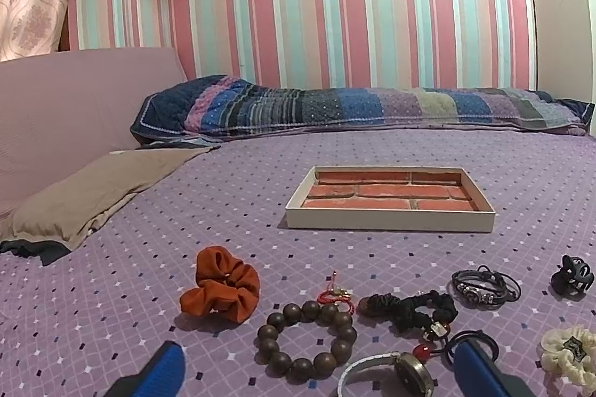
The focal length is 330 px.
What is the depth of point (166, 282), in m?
0.409
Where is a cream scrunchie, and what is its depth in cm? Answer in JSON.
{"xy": [561, 357], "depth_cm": 22.4}
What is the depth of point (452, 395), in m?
0.243
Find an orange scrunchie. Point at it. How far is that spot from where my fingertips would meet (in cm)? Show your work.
Where the fingertips would meet: pixel (316, 330), depth ≈ 13.1 cm
Orange scrunchie: pixel (214, 295), depth ≈ 31.2 cm
Forward = object depth - fingertip depth = 31.2 - 13.1 = 18.1 cm
Right of the fingertips ≈ -10.1 cm
Down from the fingertips ≈ 1.5 cm
Distance = sqrt(forward^2 + right^2 + down^2) = sqrt(18.1^2 + (-10.1)^2 + 1.5^2) = 20.8 cm
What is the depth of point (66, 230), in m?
0.574
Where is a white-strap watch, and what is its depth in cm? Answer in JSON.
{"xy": [410, 370], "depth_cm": 23.7}
